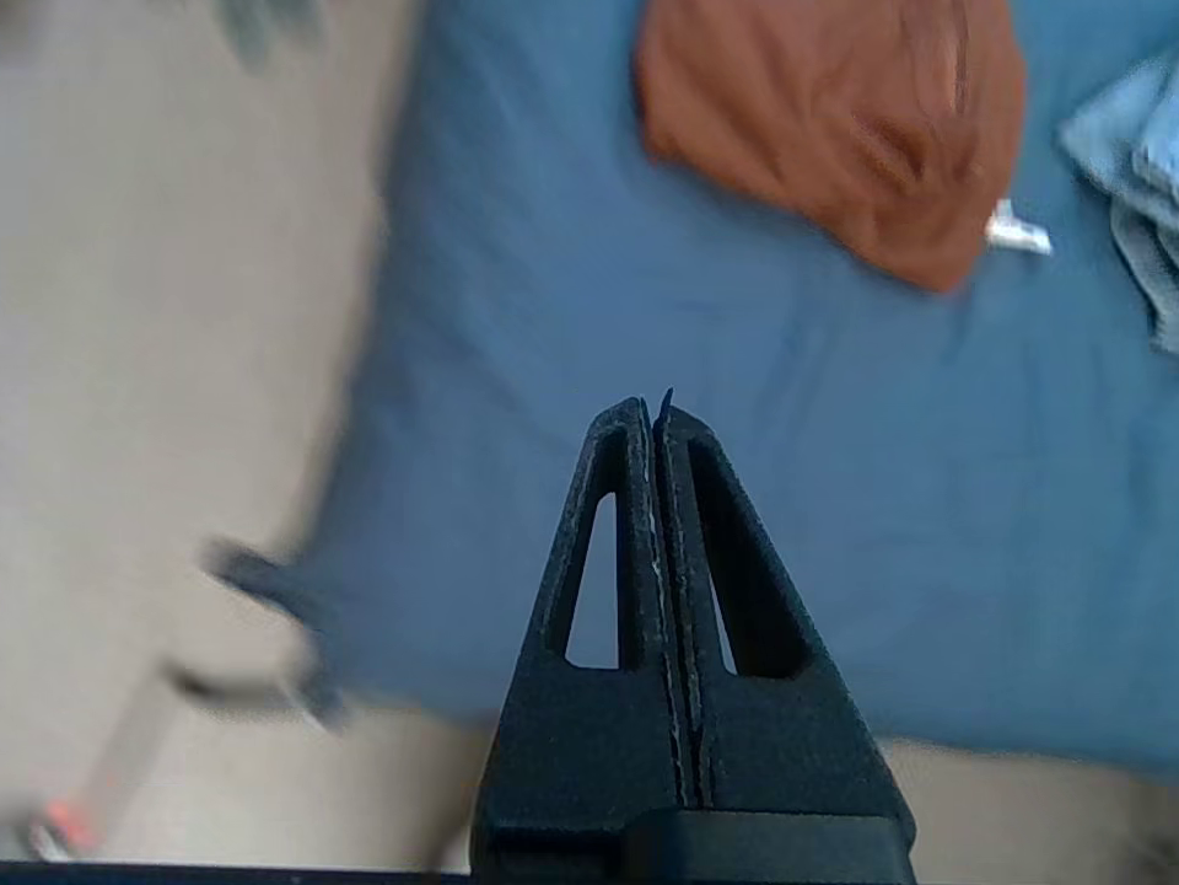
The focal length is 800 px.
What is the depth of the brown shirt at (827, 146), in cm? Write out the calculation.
Real size ≈ 24.8 cm
Edge pixels: (644, 146), (1018, 146)
Apparent size = 1018 − 644 = 374 px
Distance from the camera = focal length × real size / apparent size = 800 × 24.8 / 374 = 53.0 cm
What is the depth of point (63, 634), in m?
1.034
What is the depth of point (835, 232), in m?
0.523
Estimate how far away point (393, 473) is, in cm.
45.7
